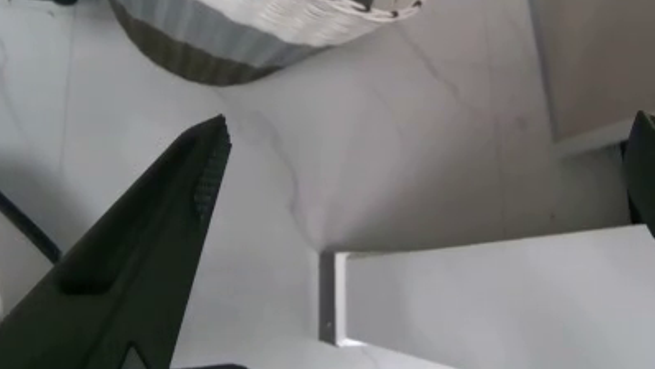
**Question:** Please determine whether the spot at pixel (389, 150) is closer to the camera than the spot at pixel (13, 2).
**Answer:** No.

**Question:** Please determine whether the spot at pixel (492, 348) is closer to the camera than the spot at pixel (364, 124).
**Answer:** Yes.

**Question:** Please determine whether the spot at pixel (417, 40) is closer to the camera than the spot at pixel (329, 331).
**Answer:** No.

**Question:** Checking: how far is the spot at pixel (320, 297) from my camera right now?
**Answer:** 947 mm from the camera.

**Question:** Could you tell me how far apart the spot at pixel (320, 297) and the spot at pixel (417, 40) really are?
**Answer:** Straight line: 552 mm.

